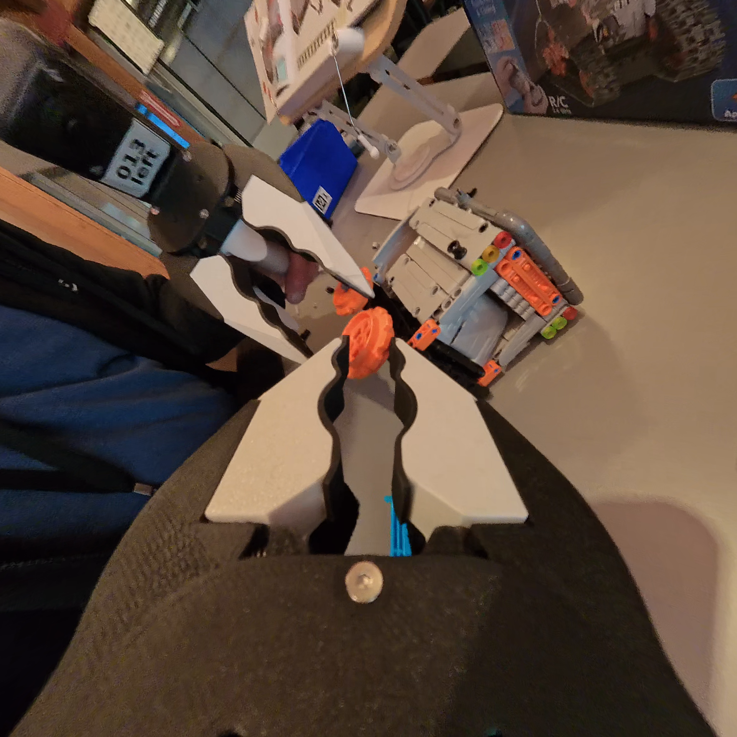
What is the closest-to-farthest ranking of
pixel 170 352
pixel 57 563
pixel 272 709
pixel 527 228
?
pixel 272 709 < pixel 527 228 < pixel 57 563 < pixel 170 352

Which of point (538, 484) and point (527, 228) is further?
point (527, 228)

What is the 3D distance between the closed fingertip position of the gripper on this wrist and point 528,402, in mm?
122

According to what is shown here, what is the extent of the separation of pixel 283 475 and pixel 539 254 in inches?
6.24

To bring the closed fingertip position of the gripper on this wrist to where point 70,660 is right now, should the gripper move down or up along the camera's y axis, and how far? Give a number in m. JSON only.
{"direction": "down", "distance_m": 0.057}

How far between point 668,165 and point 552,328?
0.142 m

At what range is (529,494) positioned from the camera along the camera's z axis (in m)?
0.068

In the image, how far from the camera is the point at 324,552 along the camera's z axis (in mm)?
249

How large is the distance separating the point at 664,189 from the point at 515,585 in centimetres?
27.4

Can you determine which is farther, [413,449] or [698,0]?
[698,0]

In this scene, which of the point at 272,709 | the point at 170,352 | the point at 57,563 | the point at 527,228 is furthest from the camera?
the point at 170,352

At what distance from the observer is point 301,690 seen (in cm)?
3.9

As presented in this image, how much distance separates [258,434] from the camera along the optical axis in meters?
0.081

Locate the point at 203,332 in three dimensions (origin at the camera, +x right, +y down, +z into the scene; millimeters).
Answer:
(-213, -47, 399)

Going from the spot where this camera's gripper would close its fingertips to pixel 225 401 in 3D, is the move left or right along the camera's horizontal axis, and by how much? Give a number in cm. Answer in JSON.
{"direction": "left", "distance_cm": 19.3}

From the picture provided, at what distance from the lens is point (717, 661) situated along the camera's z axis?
0.116 meters

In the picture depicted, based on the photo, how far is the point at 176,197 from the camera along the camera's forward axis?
0.196 metres

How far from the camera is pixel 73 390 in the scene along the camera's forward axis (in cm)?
26.2

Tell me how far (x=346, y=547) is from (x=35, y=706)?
23.5 cm

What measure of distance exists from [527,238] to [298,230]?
0.390 ft

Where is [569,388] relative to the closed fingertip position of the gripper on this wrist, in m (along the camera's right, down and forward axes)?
(0.123, 0.027, 0.038)

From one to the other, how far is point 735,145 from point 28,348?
52.6cm

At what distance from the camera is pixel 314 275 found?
26.1 cm

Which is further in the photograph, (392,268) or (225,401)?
(225,401)

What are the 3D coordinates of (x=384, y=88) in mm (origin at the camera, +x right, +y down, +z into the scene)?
(38, -669, 740)

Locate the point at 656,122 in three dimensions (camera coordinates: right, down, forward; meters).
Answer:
(0.210, -0.179, 0.225)

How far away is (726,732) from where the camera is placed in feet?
0.358
